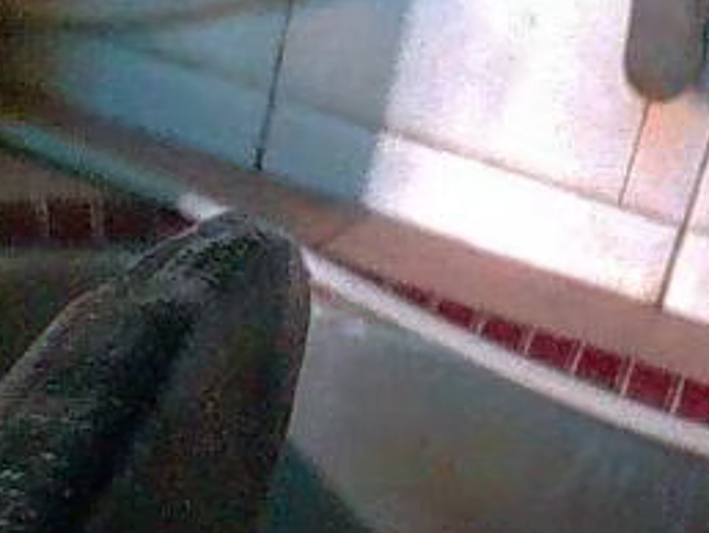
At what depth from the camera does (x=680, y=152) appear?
44.7cm

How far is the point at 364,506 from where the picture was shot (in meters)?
0.43

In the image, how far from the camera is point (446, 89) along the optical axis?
476 mm

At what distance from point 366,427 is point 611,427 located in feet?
0.30

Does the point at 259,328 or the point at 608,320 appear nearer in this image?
the point at 259,328

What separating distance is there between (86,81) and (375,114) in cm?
14.0

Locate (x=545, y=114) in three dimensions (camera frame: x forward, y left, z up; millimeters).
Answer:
(463, -81, 65)

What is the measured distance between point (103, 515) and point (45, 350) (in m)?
0.02

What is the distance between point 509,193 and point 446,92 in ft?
0.17

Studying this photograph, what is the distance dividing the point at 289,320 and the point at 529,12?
15.03 inches

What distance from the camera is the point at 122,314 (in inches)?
3.09

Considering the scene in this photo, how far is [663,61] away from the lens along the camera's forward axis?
0.37m

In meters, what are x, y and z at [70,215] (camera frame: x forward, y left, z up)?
(0.439, 0.104, 0.020)

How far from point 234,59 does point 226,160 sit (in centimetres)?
4.6

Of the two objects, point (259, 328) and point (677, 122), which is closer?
point (259, 328)

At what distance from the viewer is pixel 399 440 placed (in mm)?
421

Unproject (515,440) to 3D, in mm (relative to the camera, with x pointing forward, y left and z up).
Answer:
(406, -59, -64)

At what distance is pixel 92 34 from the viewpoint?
0.53m

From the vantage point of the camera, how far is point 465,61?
18.46 inches

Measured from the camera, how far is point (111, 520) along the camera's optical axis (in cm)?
6.6
